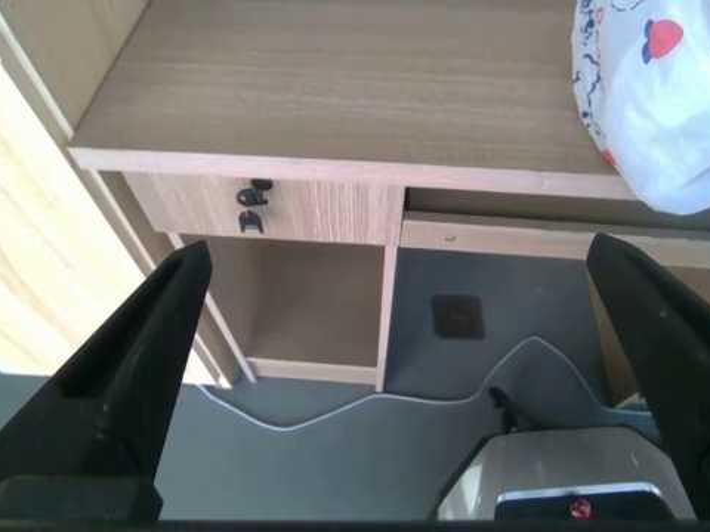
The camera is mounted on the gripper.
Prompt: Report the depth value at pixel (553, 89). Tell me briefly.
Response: The distance from the camera to pixel (553, 89) is 502 mm.

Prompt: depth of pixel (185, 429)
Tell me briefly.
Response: In camera coordinates, pixel (185, 429) has a depth of 987 mm.

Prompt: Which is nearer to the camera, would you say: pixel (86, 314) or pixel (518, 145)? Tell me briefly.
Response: Comparing pixel (86, 314) with pixel (518, 145), the nearer to the camera is pixel (518, 145).

